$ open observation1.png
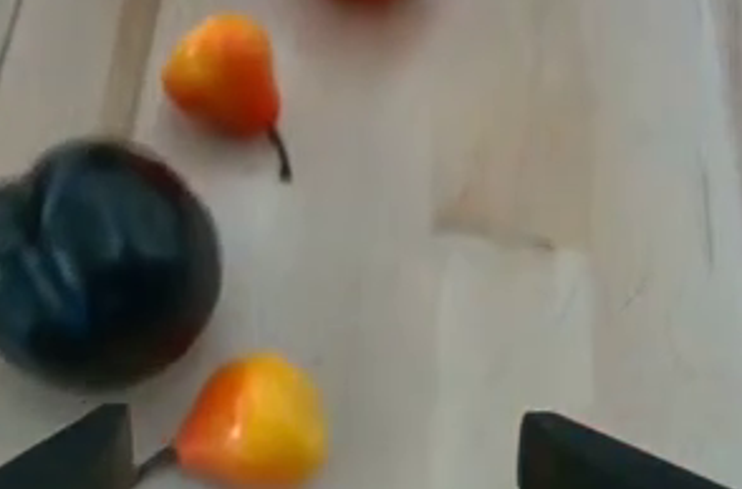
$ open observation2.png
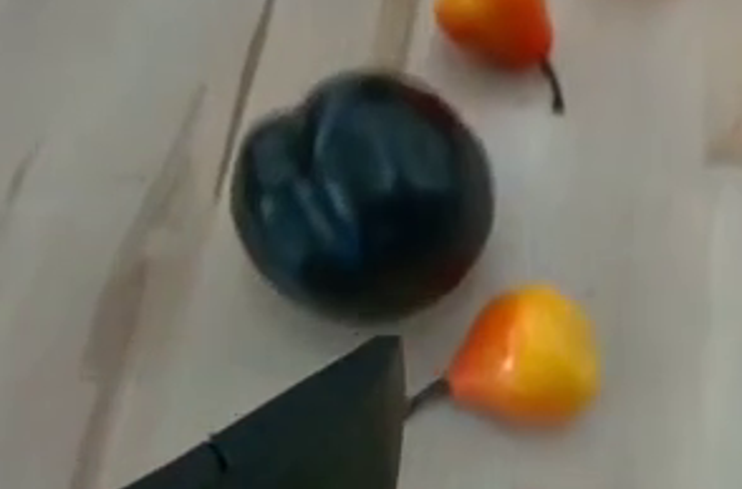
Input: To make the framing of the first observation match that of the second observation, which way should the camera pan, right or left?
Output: Left
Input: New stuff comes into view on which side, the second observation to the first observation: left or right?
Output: Right
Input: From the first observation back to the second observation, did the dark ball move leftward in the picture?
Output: No
